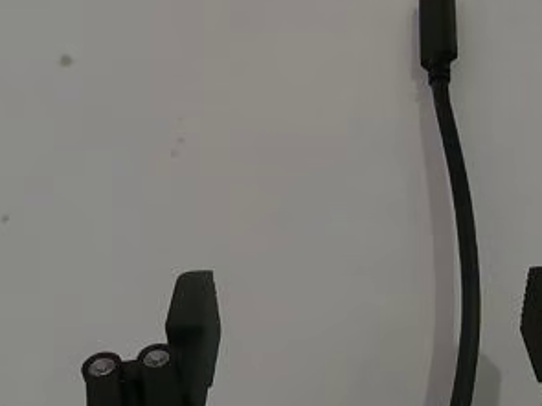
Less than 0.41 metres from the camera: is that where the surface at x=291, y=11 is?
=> yes
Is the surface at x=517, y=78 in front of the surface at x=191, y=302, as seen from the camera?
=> no
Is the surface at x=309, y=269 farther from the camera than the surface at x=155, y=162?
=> no
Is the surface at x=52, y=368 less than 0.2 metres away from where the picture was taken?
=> no
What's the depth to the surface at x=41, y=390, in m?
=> 0.254 metres
